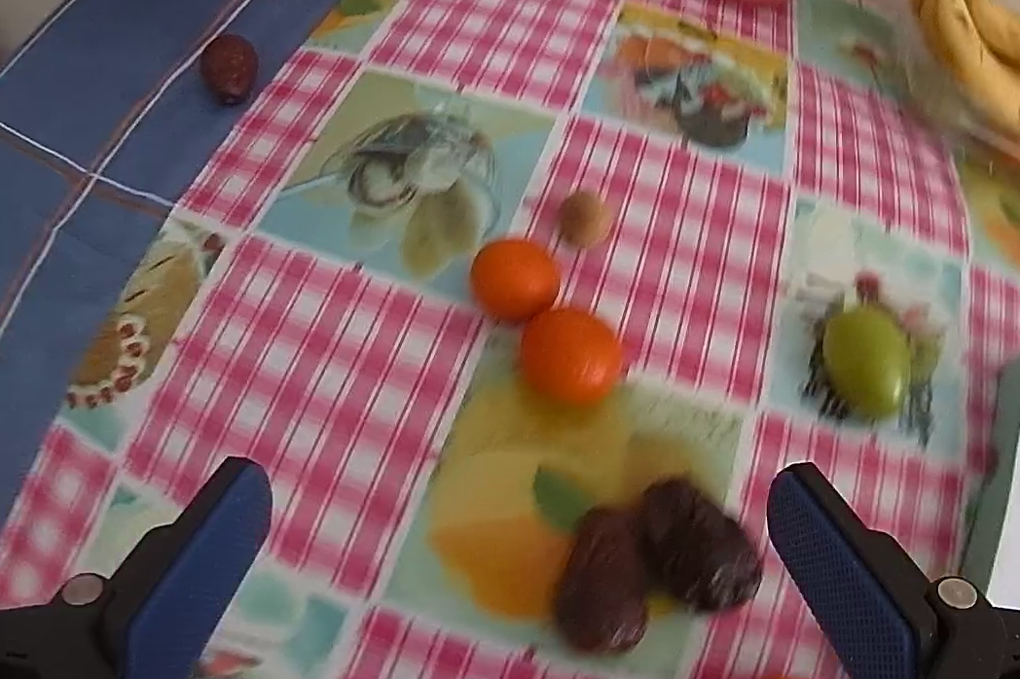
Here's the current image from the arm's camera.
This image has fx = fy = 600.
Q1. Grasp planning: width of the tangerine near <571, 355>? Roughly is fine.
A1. about 4 centimetres

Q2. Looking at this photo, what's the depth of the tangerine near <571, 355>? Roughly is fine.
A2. about 22 centimetres

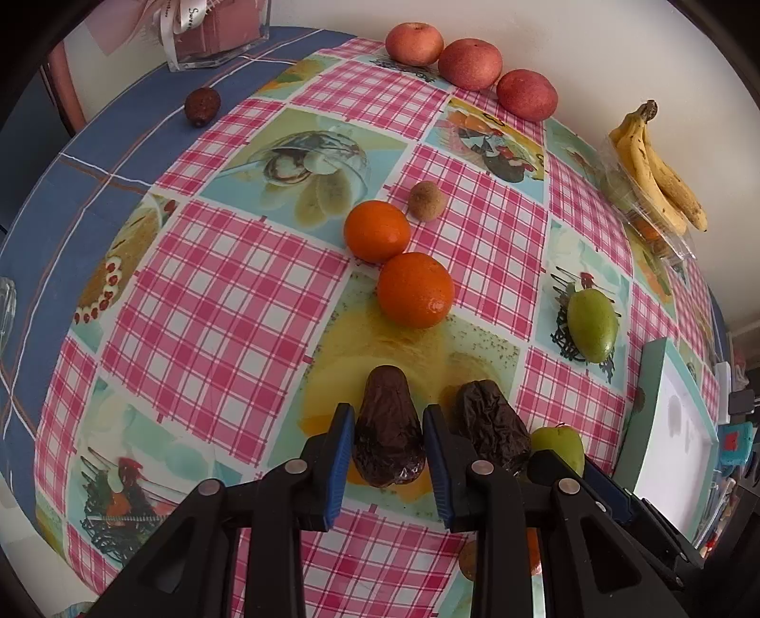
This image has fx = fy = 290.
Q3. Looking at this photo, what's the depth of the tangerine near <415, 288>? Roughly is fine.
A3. about 13 centimetres

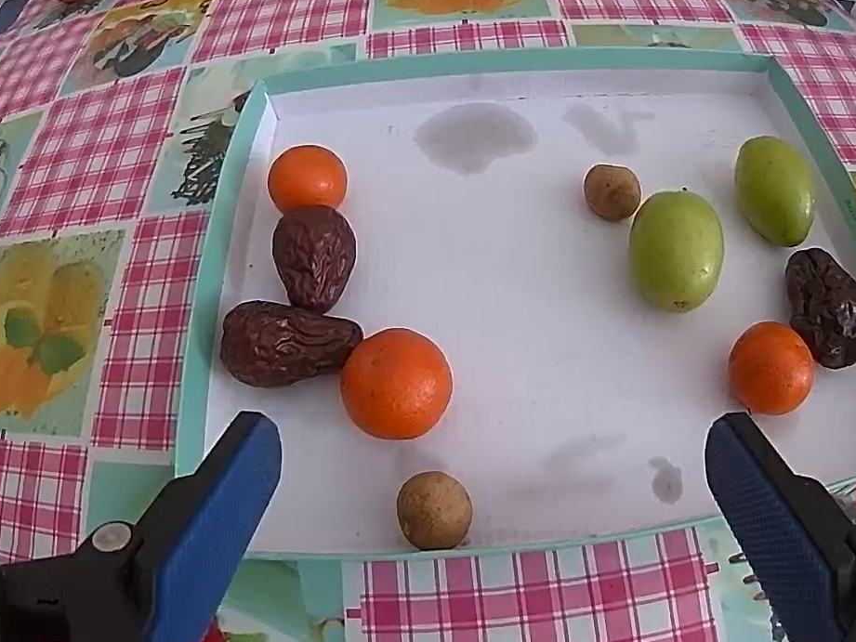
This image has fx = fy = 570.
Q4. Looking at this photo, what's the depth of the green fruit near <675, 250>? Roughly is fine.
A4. about 21 centimetres

